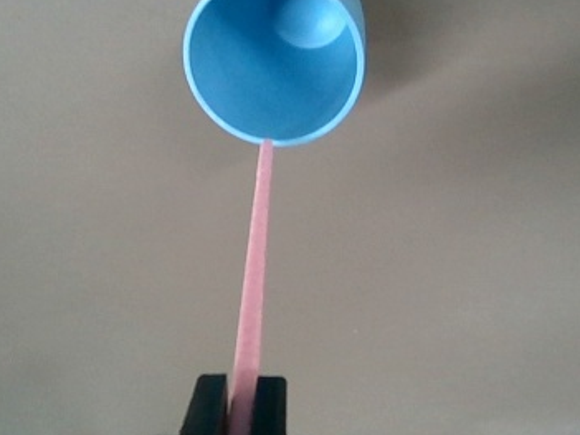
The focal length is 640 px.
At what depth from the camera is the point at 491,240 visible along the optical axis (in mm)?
416

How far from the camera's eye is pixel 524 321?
44.4 centimetres

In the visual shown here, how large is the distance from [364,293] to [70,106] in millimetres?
237

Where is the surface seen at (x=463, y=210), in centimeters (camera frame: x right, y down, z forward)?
(11.0, -0.5, 40.8)

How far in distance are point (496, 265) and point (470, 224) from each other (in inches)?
1.45

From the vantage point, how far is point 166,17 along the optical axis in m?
0.374

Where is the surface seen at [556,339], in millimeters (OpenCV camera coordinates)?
(185, 85, 448)

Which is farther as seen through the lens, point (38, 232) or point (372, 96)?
point (38, 232)

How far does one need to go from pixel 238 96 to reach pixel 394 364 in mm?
265

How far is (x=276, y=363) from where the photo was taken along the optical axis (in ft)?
1.654

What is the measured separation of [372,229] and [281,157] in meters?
0.077

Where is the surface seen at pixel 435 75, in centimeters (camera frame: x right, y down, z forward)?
(8.4, -8.2, 36.5)

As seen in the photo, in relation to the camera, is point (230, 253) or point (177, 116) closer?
point (177, 116)

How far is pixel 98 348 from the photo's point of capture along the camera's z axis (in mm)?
532

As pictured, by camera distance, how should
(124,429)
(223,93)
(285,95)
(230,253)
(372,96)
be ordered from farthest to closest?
1. (124,429)
2. (230,253)
3. (372,96)
4. (285,95)
5. (223,93)

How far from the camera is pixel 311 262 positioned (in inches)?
17.68

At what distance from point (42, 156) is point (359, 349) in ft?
0.879

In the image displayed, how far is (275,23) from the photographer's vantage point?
36.0 cm

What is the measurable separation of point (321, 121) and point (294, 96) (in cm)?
4.6

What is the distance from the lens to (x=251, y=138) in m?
0.290

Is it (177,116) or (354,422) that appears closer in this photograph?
(177,116)

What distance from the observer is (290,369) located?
50.6 centimetres

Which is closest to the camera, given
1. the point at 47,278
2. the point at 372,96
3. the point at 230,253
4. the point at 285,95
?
the point at 285,95
